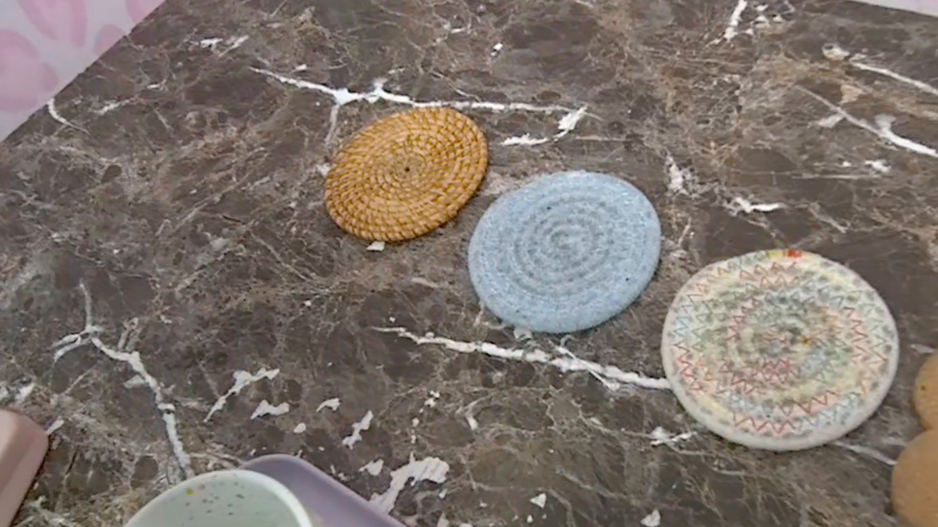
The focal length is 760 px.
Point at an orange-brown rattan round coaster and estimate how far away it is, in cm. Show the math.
Location: (404, 176)
Edges: (332, 216), (481, 133)
Size in pixels = sqrt((481 - 332)**2 + (216 - 133)**2) = 171 px
Real size ~ 10.5 cm
Depth = focal length * real size / size in pixels = 760 * 10.5 / 171 = 46.7 cm
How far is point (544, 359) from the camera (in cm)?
38.7
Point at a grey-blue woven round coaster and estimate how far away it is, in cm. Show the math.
Location: (569, 241)
Edges: (468, 252), (658, 252)
Size in pixels = 658 - 468 = 190 px
Real size ~ 10.7 cm
Depth = focal length * real size / size in pixels = 760 * 10.7 / 190 = 42.8 cm
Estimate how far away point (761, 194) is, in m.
0.42
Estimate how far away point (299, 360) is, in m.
0.42
